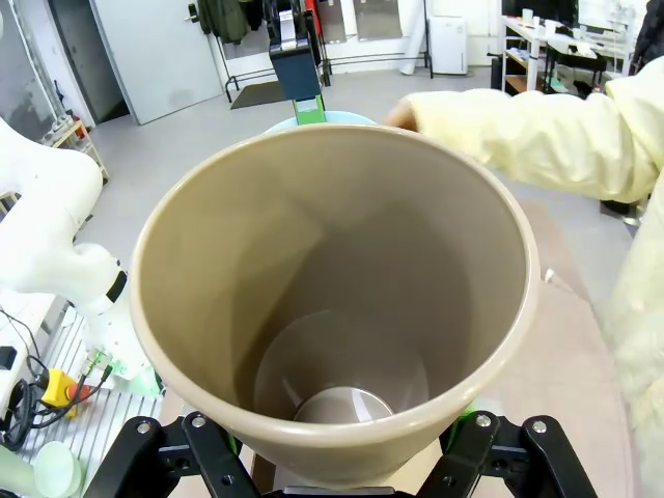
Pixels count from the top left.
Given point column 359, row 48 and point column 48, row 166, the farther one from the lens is point column 359, row 48.
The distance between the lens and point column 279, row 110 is 318 cm.
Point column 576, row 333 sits 42 cm from the camera.
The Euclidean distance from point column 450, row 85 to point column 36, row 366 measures 355 cm.
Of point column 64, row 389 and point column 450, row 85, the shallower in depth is point column 64, row 389.
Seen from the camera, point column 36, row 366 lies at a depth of 64 cm.
